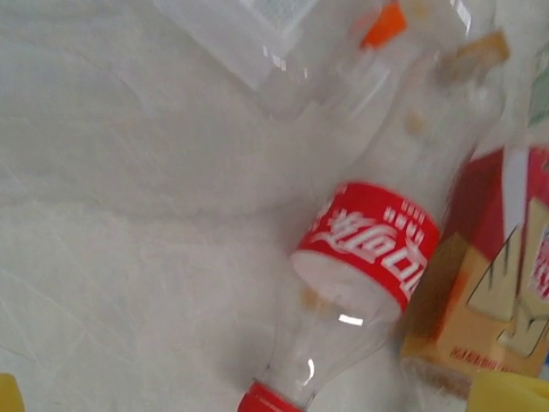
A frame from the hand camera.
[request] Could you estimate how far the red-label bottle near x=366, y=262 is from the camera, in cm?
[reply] 20.4 cm
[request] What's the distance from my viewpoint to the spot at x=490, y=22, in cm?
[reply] 30.0 cm
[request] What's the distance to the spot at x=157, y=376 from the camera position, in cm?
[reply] 21.8 cm
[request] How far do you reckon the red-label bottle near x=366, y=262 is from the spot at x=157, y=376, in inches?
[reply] 4.7 in
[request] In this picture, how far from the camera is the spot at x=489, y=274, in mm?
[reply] 230 mm
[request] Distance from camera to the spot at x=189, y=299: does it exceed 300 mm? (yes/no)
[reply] no
